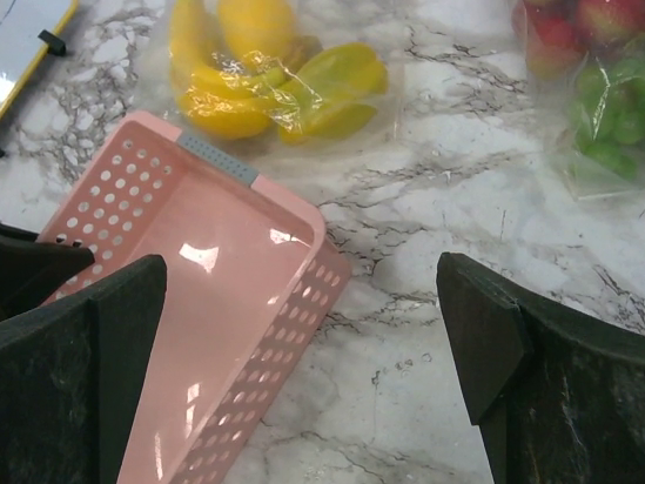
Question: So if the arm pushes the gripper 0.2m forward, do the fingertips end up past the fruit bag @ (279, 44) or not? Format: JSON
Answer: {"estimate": false}

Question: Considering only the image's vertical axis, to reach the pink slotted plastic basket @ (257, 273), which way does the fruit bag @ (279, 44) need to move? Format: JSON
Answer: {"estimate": "down"}

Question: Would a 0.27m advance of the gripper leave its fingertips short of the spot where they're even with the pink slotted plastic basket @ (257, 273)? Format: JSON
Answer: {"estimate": false}

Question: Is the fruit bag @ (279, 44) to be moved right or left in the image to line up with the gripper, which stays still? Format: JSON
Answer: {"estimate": "right"}

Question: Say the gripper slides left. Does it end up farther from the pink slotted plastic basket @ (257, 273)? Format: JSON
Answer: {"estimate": false}

